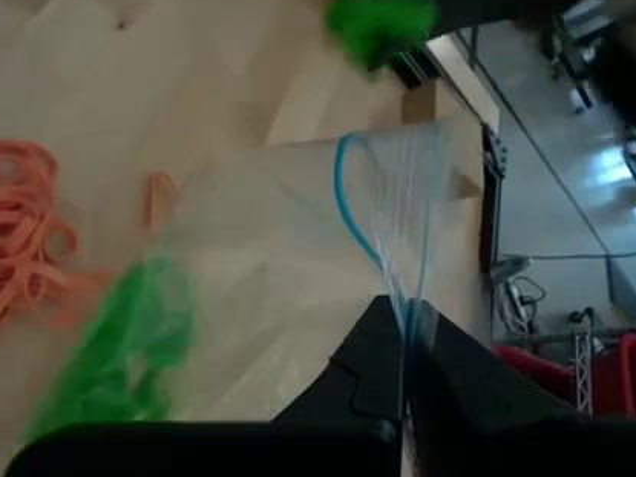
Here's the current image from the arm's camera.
Depth to the surface at (177, 405), please. [cm]
Answer: 30.4
Depth to the surface at (586, 144), please. [cm]
Answer: 413.7
Depth to the surface at (527, 365), please. [cm]
Answer: 138.2
Depth to the surface at (552, 77), please. [cm]
Answer: 389.3
Depth to the surface at (9, 120), please. [cm]
Answer: 28.4
Depth to the surface at (74, 158), please. [cm]
Answer: 30.4
Could you estimate how far the surface at (141, 382) is from the camera in cm?
Answer: 29.4
